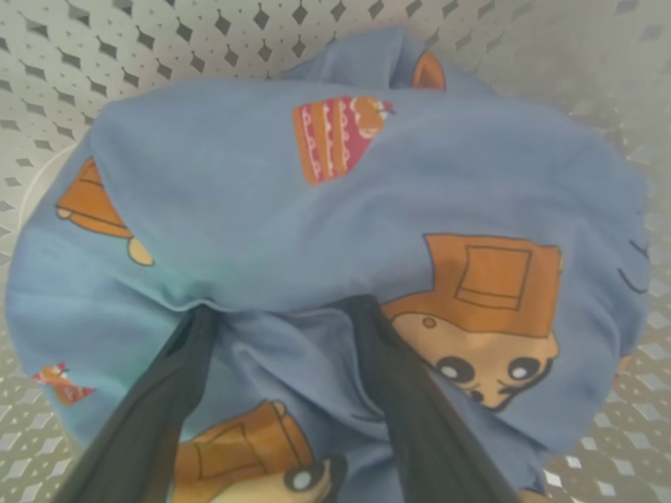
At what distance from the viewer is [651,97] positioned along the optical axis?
0.318ft

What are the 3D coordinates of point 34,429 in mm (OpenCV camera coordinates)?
(-118, 71, 122)

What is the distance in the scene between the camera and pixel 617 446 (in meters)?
0.13

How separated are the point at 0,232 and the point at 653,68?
201mm

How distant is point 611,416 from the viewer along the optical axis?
136 mm

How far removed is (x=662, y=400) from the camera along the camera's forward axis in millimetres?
124

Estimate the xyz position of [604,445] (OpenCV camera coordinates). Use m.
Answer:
(0.098, 0.071, 0.136)

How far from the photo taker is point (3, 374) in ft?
0.37

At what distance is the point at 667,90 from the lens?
0.304 ft

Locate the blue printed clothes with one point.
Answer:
(337, 188)

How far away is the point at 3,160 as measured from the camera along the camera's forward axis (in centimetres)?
9.3

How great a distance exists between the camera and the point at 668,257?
4.51 inches
